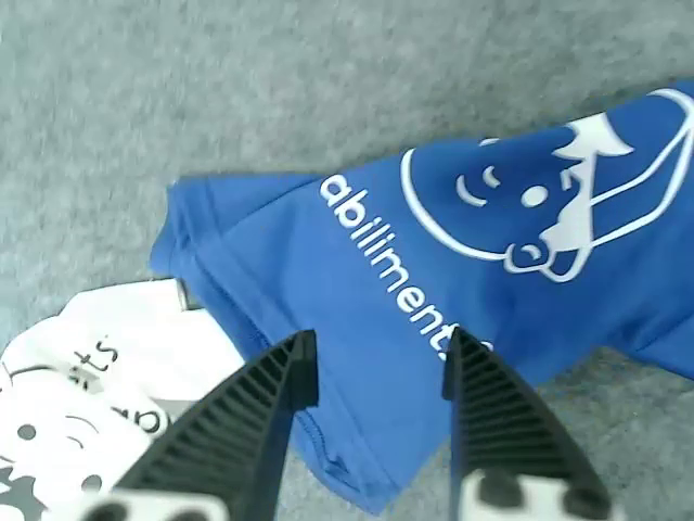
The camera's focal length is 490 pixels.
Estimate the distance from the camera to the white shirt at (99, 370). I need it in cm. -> 24.7 centimetres
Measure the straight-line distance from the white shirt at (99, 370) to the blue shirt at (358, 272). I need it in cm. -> 14.0 centimetres
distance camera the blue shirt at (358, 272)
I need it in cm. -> 26.2 centimetres
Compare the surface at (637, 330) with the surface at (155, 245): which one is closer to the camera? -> the surface at (637, 330)
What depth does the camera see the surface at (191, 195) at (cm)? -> 28.4 centimetres
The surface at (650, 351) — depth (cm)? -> 24.8 centimetres
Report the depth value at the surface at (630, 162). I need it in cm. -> 24.6 centimetres
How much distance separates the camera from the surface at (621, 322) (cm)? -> 24.9 centimetres
